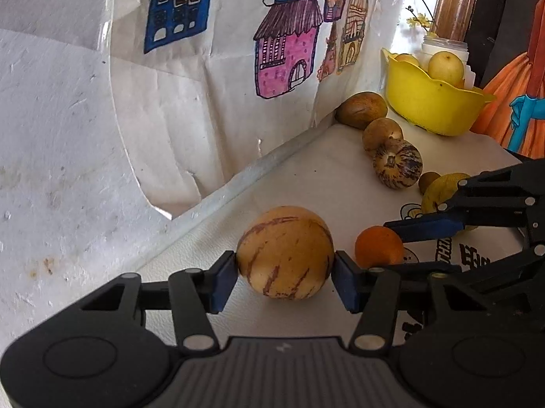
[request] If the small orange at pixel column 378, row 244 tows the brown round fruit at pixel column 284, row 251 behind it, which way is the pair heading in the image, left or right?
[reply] right
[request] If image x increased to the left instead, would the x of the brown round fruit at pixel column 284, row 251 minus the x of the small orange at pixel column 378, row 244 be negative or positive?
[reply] positive
